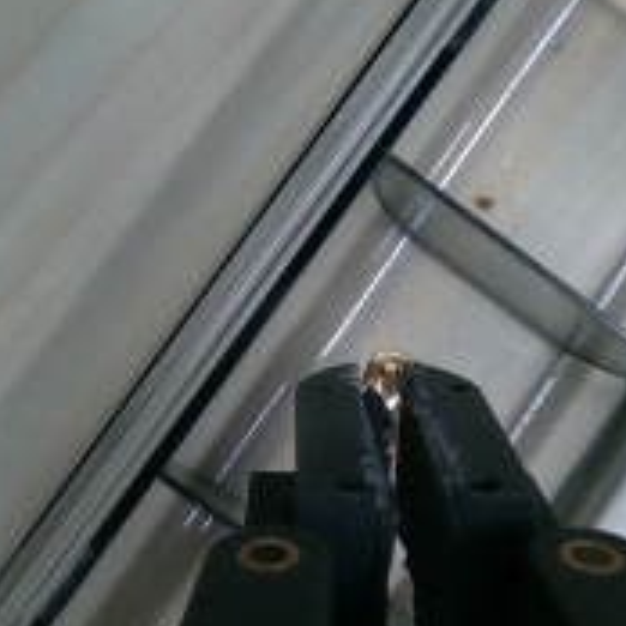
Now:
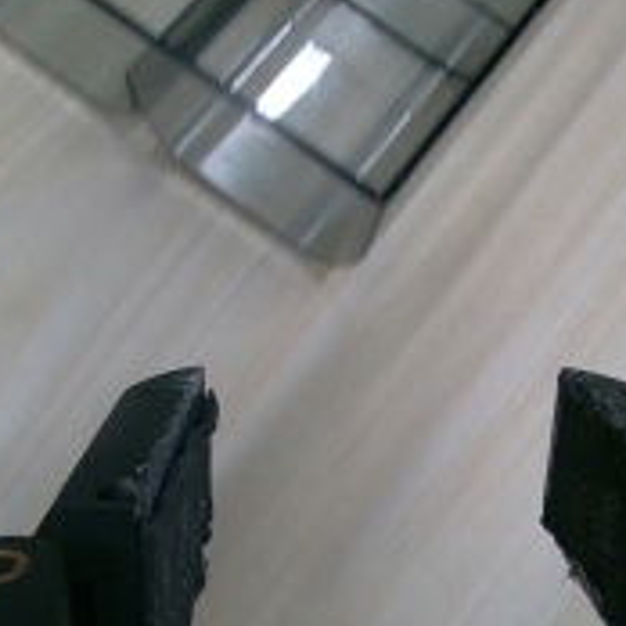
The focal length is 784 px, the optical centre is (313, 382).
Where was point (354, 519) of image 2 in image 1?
out of view
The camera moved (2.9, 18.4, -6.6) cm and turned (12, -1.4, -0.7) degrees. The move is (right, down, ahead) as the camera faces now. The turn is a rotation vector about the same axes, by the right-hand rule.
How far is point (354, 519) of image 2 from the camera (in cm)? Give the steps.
Match in image 1: out of view, so can't triangulate
Depth by eye ≈ 17.0 cm
